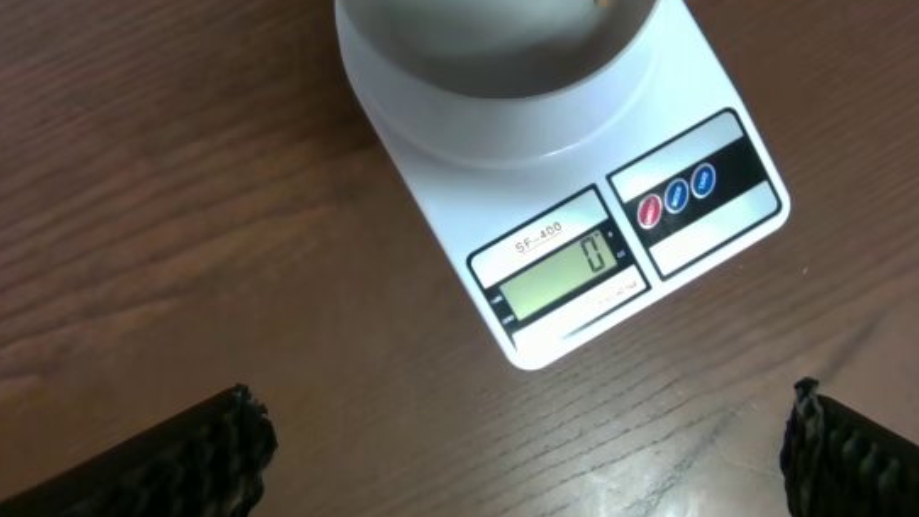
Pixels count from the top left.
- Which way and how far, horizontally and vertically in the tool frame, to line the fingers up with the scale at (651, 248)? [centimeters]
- It's 5.7 cm right and 4.7 cm down in the gripper's frame.
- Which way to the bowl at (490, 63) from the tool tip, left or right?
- Left, that's it.
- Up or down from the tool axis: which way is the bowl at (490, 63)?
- In the end effector's frame, the vertical direction toward the bowl at (490, 63) is up.
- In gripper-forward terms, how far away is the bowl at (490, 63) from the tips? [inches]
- That'd be 6.5 in.
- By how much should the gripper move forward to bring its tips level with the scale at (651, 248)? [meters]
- Approximately 0.154 m.
